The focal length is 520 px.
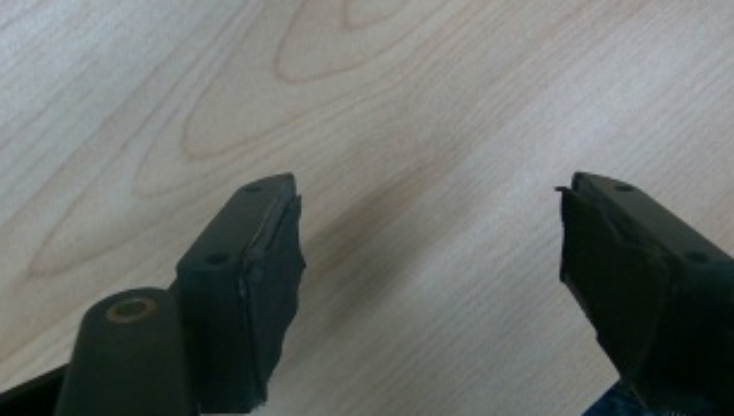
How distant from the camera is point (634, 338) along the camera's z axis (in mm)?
76

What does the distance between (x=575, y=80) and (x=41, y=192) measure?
0.141 metres

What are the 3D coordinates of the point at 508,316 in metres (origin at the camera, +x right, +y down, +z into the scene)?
(0.041, 0.031, 0.146)

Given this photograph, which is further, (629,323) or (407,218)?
(407,218)

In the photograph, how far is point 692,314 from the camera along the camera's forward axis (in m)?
0.069

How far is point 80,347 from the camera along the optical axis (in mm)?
66

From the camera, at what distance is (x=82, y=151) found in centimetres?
12.8

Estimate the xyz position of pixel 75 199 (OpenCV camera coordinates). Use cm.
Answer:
(-7.0, -0.2, 12.9)

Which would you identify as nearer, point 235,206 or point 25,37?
point 235,206

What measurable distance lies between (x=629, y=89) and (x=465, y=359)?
0.092m

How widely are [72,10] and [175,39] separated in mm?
23

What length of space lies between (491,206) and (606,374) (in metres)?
0.064

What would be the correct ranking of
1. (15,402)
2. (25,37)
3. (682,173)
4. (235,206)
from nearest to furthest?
(15,402), (235,206), (25,37), (682,173)

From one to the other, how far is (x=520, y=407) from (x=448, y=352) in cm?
2.9

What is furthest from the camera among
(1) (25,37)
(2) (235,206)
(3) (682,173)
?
(3) (682,173)

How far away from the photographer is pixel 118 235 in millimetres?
131

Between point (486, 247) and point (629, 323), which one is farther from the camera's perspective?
point (486, 247)

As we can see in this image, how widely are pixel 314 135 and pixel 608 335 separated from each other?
85 millimetres

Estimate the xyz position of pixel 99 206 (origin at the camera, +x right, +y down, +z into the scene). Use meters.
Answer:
(-0.065, 0.000, 0.130)

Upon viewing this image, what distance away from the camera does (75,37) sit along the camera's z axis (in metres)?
0.126

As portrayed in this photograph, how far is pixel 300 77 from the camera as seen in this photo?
0.440 feet

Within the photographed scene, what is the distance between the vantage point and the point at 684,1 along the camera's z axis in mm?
147

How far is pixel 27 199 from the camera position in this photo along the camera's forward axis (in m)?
0.127
